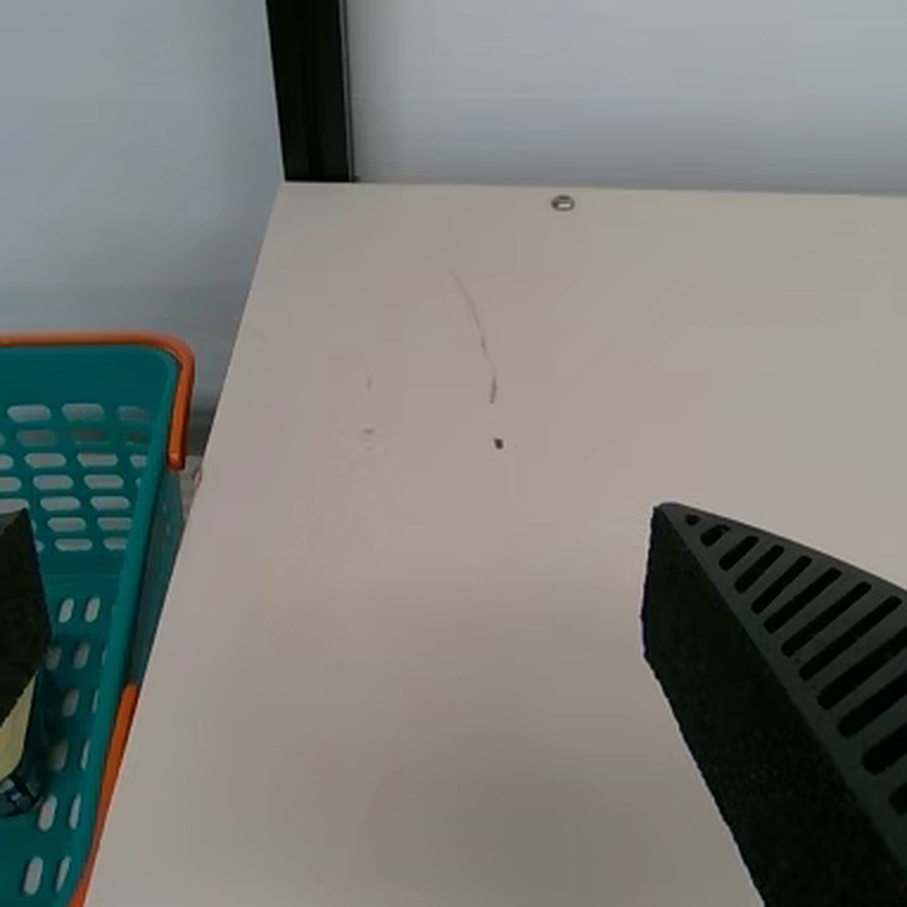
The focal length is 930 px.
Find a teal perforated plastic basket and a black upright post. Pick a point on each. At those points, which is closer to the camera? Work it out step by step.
Teal perforated plastic basket: pixel (93, 540), depth ≈ 63.8 cm
Black upright post: pixel (309, 72), depth ≈ 51.4 cm
Comparison: 51.4 < 63.8
Answer: black upright post
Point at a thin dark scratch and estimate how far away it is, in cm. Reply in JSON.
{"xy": [478, 321], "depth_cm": 46.2}
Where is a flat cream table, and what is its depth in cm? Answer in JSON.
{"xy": [404, 725], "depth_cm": 31.5}
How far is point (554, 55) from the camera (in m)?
0.537
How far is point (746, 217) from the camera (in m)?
0.528
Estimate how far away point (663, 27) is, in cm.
52.2
